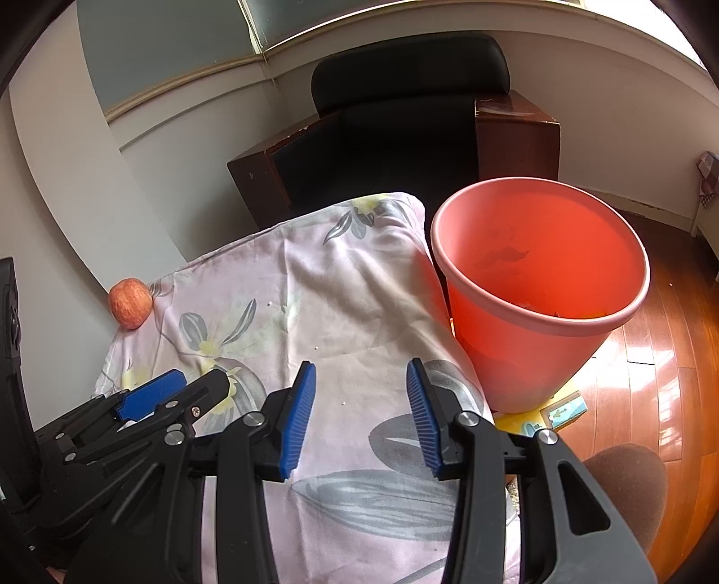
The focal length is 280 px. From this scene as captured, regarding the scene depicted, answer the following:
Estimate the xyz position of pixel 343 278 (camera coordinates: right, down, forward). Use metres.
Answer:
(-0.017, -0.018, 0.275)

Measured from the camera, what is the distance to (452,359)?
18.2cm

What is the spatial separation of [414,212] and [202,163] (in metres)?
1.055

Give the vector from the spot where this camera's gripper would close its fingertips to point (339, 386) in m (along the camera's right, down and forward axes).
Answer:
(-0.017, 0.032, 0.074)

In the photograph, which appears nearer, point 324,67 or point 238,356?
point 238,356

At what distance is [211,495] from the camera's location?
15.2cm

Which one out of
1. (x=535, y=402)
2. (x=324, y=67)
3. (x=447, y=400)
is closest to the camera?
(x=447, y=400)

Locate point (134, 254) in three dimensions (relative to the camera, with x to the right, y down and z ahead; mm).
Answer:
(-668, -122, 608)

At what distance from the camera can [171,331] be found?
0.301 metres

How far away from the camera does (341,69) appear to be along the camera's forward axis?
84.9 centimetres

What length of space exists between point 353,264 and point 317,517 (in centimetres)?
23.2

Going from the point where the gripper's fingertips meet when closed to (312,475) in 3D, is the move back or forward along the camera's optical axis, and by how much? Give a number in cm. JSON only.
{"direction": "forward", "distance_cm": 2.5}

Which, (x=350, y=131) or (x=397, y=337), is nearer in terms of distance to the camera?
(x=397, y=337)

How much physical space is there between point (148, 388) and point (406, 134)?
103.1cm

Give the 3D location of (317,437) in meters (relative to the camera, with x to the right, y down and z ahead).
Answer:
(-0.030, 0.100, 0.176)

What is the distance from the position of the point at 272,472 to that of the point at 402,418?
12.4 centimetres

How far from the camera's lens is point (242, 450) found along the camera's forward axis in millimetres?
61

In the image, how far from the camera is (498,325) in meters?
0.179

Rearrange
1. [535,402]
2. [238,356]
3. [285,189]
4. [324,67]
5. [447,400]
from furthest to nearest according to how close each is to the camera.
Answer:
1. [324,67]
2. [285,189]
3. [535,402]
4. [238,356]
5. [447,400]

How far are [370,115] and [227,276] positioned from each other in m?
0.881

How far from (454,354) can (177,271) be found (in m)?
0.433

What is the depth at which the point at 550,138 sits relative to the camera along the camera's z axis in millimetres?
375

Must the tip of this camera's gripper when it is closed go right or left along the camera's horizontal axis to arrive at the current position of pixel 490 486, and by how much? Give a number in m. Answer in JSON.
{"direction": "right", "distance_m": 0.030}

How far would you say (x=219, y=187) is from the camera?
42.01 inches

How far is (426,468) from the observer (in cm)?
14.0

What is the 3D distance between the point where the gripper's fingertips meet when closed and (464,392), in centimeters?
7.9
